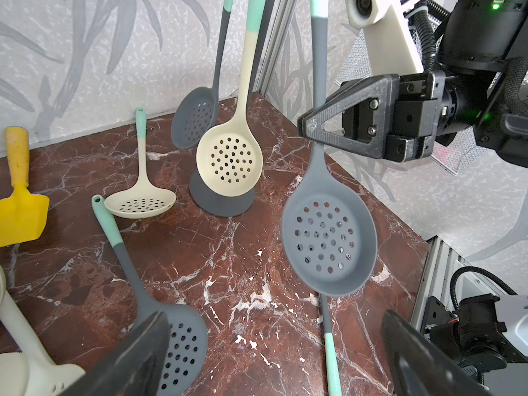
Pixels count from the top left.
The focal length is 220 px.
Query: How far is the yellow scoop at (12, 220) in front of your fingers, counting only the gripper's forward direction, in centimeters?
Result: 19.8 cm ahead.
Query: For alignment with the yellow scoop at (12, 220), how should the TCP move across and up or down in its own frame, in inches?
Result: The sideways and vertical offset from the gripper's axis to the yellow scoop at (12, 220) is 14.4 in to the left and 3.1 in down.
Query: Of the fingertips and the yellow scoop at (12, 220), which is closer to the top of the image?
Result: The yellow scoop at (12, 220) is closer to the top edge than the fingertips.
